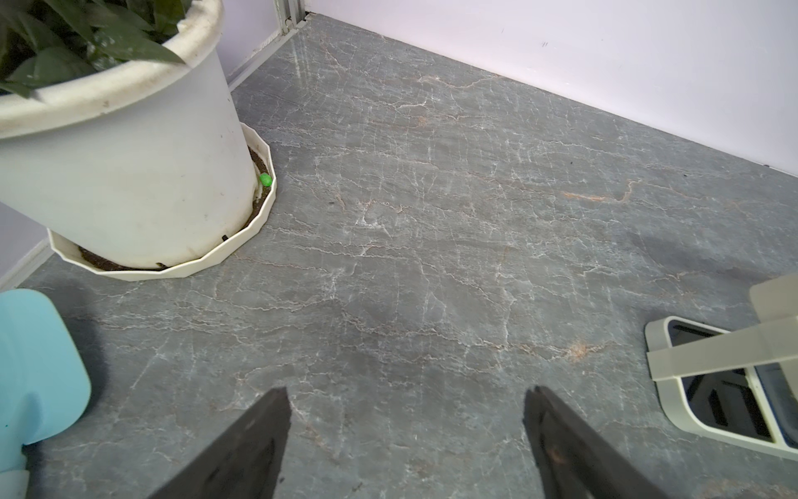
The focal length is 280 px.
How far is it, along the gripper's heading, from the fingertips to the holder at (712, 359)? 7.6 centimetres
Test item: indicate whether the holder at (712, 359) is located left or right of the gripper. right
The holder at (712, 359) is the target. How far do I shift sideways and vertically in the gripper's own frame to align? right 21.3 centimetres, down 6.4 centimetres
